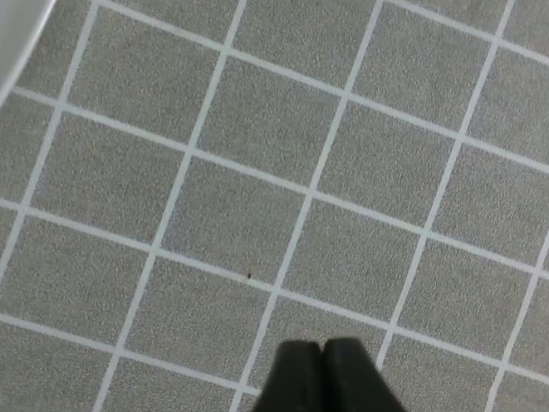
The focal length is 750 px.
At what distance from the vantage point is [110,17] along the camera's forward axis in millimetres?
274

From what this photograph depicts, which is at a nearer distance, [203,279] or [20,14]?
[20,14]

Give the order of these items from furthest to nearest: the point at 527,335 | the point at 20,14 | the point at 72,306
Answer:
the point at 527,335 → the point at 72,306 → the point at 20,14

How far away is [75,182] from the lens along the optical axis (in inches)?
10.84

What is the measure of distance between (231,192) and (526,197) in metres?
0.118

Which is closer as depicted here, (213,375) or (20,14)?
(20,14)

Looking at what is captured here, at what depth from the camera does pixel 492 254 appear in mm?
299

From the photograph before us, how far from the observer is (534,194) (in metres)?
0.300

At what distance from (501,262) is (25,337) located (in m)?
0.184

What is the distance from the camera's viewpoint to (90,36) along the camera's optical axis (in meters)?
0.273

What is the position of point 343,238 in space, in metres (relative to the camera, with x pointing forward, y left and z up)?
(0.290, -0.027, -0.013)

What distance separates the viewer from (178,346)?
0.928 feet

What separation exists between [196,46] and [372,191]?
0.086 meters

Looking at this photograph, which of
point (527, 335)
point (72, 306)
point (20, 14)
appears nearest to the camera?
point (20, 14)

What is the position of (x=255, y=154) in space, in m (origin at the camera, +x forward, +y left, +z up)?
(0.284, 0.007, 0.020)

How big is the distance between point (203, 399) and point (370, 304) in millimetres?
73

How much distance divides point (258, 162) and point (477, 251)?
0.094 meters

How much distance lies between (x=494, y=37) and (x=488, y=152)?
4.5 cm

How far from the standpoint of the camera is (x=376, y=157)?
29.0cm

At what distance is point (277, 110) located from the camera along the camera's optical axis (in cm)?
28.4

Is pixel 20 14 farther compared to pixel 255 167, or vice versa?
pixel 255 167

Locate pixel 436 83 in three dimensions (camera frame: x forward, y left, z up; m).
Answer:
(0.292, -0.063, 0.048)

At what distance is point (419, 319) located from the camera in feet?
0.971
